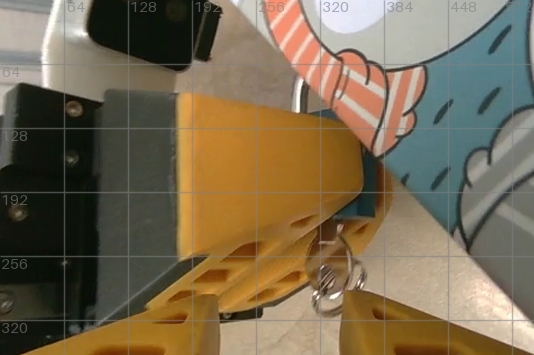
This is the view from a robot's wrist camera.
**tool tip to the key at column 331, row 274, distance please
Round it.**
~2 centimetres

